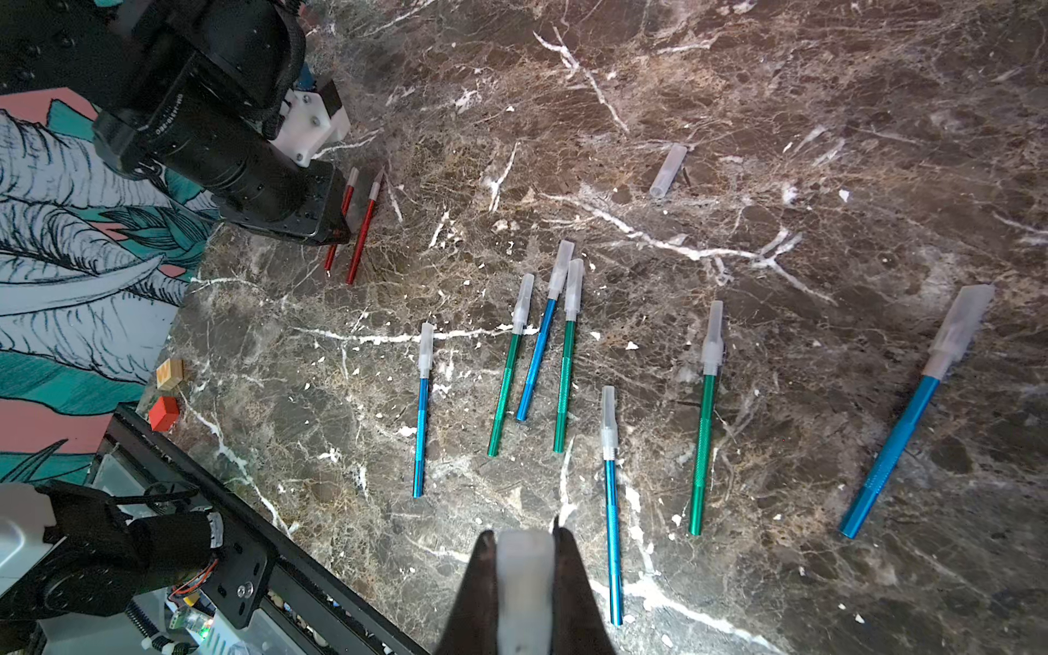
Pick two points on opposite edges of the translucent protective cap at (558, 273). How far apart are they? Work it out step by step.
Real size ≈ 4.8 cm
Edges: (552, 298), (567, 240)
Size in pixels = √((567 − 552)² + (298 − 240)²) = 60 px
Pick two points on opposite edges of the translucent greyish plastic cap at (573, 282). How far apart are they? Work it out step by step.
Real size ≈ 4.8 cm
Edges: (570, 321), (576, 258)
Size in pixels = √((576 − 570)² + (321 − 258)²) = 63 px
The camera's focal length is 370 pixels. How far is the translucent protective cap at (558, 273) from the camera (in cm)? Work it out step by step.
Distance = focal length × real size ÷ size in pixels = 370 × 4.8 ÷ 60 = 29.6 cm
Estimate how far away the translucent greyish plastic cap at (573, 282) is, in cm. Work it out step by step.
Distance = focal length × real size ÷ size in pixels = 370 × 4.8 ÷ 63 = 28.2 cm
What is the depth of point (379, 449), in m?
0.343
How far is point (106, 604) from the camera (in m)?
0.305
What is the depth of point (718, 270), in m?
0.263
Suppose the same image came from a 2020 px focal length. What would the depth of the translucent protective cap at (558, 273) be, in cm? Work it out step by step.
Distance = focal length × real size ÷ size in pixels = 2020 × 4.8 ÷ 60 = 161.6 cm
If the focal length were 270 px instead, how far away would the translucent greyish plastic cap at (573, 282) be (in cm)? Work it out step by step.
Distance = focal length × real size ÷ size in pixels = 270 × 4.8 ÷ 63 = 20.6 cm
